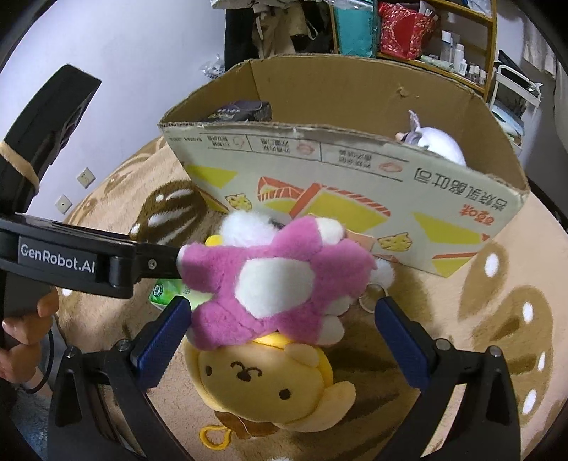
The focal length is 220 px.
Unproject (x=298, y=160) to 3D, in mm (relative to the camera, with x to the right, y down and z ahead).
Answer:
(8, -40, 112)

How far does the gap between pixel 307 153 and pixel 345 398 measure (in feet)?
0.458

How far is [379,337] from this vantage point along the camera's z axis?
5.37 inches

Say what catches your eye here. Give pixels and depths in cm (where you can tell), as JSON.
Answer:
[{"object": "fluffy white plush", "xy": [245, 227], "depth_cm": 14.0}, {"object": "cardboard box", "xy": [355, 170], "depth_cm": 10.1}, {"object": "rug", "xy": [520, 337]}, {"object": "pink star plush", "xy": [273, 279], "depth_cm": 11.2}, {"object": "yellow dog plush", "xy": [269, 382], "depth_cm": 10.0}]

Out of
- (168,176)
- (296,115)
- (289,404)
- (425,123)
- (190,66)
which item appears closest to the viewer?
(289,404)

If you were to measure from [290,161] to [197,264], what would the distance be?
2.89 inches

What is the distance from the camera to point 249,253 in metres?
0.117

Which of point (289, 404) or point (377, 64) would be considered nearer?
point (289, 404)

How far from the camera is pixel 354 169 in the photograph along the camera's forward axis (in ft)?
0.331

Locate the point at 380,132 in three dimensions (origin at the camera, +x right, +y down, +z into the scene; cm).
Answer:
(10.8, -11.5, 20.7)

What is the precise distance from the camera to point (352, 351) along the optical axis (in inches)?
5.32

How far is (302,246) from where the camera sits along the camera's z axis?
12.1 cm

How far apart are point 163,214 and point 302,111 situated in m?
0.205

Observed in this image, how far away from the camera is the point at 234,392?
0.327 feet

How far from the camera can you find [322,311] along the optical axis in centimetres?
11.6

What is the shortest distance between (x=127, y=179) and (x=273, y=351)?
13.62 inches

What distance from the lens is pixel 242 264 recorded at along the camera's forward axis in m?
0.111

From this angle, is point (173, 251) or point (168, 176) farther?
point (168, 176)
